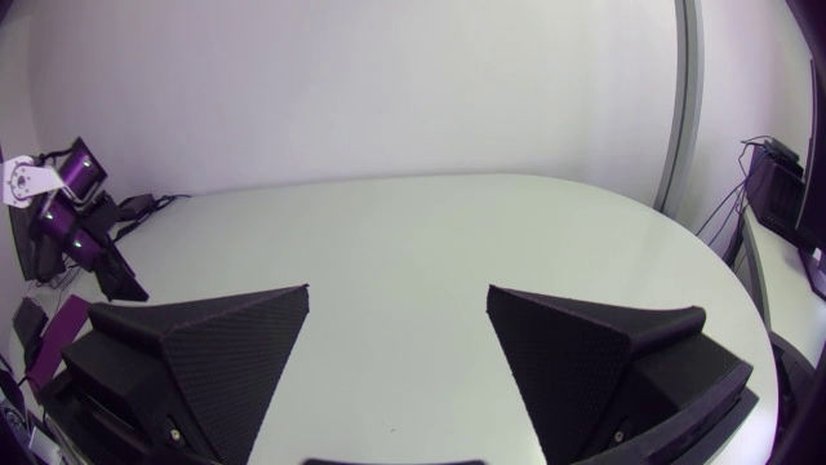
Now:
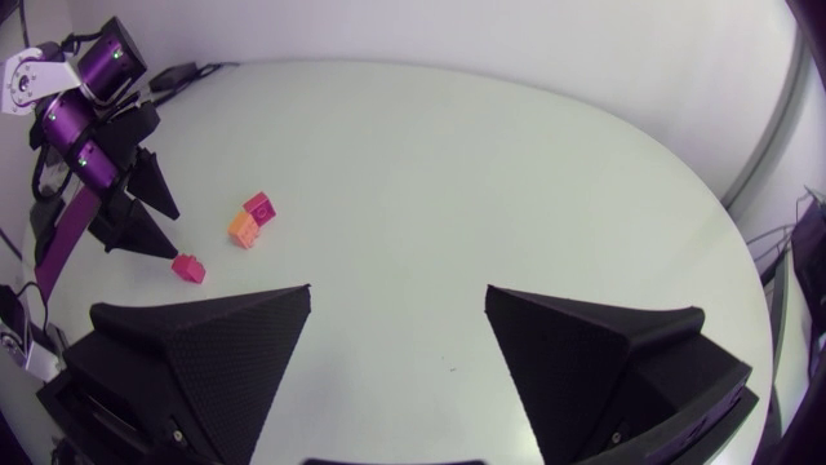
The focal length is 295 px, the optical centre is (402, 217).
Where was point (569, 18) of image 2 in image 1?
[465, 101]
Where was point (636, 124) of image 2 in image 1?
[554, 173]
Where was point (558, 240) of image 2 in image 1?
[477, 305]
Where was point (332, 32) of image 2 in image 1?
[267, 160]
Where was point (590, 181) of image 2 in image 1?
[505, 244]
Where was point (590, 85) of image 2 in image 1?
[499, 155]
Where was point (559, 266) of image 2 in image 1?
[480, 327]
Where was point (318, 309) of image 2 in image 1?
[279, 398]
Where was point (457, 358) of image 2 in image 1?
[397, 419]
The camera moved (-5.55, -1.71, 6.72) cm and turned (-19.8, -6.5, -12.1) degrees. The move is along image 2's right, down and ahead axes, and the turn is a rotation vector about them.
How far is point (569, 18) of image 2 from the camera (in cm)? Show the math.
In image 1: (465, 101)
Lens distortion: too large to triangulate
Depth: about 42.5 cm
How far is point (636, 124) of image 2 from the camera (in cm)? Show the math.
In image 1: (554, 173)
Lens distortion: too large to triangulate
Depth: about 52.5 cm
